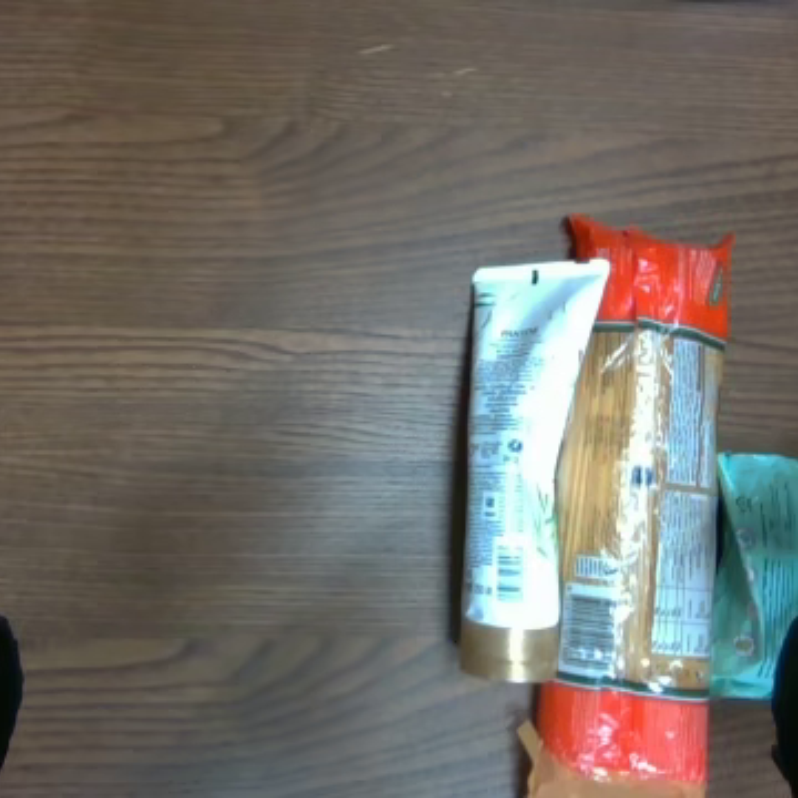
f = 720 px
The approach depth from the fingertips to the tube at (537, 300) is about 0.287 m.
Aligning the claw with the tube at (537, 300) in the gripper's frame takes 0.078 m right and 0.045 m down.
